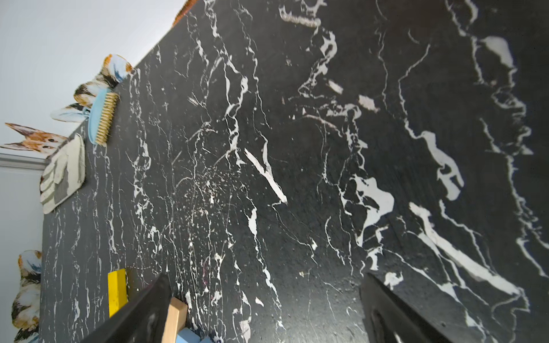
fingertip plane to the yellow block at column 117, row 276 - 15.3cm
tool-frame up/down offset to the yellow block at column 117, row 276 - Down: 20.2cm
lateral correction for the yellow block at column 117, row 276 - Left
